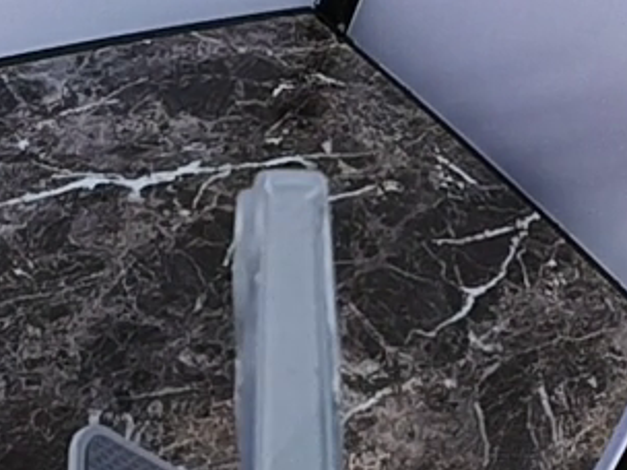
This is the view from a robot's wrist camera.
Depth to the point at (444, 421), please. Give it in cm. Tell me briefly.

Looks like 38.9 centimeters.

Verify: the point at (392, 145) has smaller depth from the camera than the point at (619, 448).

no

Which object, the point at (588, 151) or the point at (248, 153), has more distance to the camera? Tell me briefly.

The point at (588, 151), I'd say.

